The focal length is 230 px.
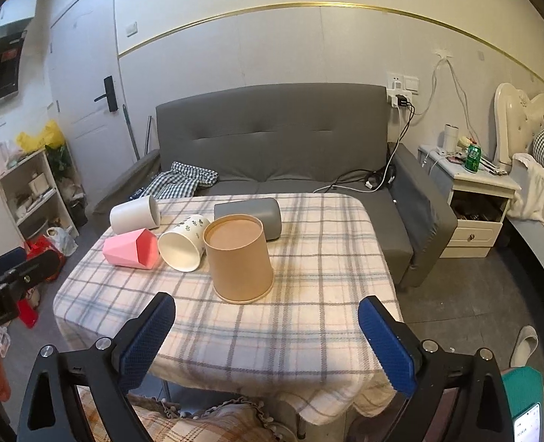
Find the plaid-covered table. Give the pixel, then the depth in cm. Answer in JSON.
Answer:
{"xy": [317, 240], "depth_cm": 38.2}

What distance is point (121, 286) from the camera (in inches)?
12.52

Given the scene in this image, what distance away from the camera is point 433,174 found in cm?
87.2

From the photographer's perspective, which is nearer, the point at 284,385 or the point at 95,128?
the point at 284,385

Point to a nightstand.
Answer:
[470,188]

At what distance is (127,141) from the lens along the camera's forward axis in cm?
128.5

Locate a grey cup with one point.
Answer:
[252, 213]

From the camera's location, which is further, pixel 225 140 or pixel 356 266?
pixel 225 140

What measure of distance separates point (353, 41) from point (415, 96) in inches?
15.74

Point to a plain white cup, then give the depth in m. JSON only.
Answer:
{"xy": [135, 215], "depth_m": 0.414}

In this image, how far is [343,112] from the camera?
90.1 centimetres

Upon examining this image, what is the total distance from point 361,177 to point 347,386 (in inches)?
36.99

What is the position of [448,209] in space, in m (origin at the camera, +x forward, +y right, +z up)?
(0.550, 0.530, 0.040)

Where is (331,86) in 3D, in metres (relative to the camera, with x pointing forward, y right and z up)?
(0.866, 0.261, 0.586)

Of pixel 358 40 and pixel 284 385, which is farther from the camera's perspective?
pixel 358 40

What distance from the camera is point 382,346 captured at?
0.255 ft

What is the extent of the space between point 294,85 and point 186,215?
0.77 m

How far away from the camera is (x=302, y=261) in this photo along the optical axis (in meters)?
0.35

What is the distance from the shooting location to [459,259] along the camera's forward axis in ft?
2.98

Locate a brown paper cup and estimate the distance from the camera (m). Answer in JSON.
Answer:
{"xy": [238, 258], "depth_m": 0.254}

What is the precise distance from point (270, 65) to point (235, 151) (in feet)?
1.53

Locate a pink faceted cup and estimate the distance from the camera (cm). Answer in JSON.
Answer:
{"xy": [132, 249], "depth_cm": 31.9}

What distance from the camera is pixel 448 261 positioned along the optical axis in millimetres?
916
